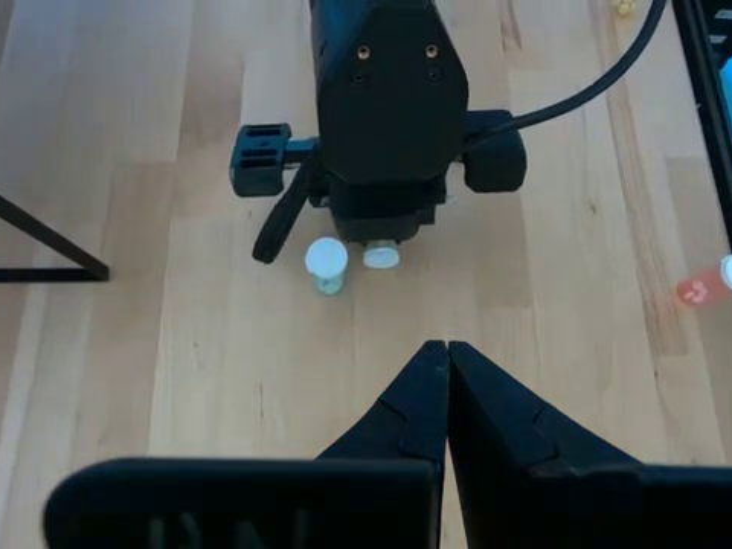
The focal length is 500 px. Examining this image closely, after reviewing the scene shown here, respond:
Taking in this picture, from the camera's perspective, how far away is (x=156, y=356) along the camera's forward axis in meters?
0.362

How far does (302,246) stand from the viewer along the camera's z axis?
1.286 feet

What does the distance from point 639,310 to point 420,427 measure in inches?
15.40

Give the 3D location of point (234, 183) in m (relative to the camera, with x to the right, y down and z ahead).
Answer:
(-0.081, -0.056, 0.313)

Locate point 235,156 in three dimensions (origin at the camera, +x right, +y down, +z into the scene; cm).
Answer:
(-8.0, -7.3, 31.3)

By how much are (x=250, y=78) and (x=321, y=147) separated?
271mm

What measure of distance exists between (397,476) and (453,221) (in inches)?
14.99

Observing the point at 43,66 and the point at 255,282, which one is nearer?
the point at 255,282

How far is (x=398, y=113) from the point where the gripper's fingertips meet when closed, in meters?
0.121

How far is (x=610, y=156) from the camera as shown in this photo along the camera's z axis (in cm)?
43.1

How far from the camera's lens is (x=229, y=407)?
354 millimetres

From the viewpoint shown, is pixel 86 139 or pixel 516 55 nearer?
pixel 86 139

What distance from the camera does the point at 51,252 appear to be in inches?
14.99

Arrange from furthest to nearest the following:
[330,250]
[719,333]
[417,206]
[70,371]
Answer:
1. [719,333]
2. [70,371]
3. [330,250]
4. [417,206]

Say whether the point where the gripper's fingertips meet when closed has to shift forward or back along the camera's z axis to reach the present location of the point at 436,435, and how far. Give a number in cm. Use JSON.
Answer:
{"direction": "back", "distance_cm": 4.4}

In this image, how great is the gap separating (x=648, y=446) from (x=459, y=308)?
0.178 m

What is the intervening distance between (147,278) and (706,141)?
1.669ft

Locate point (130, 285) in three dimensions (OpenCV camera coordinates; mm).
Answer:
(-173, 9, 376)

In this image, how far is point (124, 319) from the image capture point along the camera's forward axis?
36.8 centimetres

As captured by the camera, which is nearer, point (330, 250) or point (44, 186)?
point (330, 250)

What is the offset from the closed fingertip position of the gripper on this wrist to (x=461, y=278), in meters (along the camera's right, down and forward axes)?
(0.058, -0.017, 0.282)

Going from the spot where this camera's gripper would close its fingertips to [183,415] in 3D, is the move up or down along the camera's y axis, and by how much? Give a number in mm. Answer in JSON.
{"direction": "down", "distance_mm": 78}

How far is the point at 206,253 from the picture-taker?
386 millimetres

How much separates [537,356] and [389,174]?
0.228 metres

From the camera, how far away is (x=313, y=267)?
326mm

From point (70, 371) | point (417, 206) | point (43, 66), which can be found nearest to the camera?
point (417, 206)

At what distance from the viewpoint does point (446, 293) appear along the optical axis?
0.386m
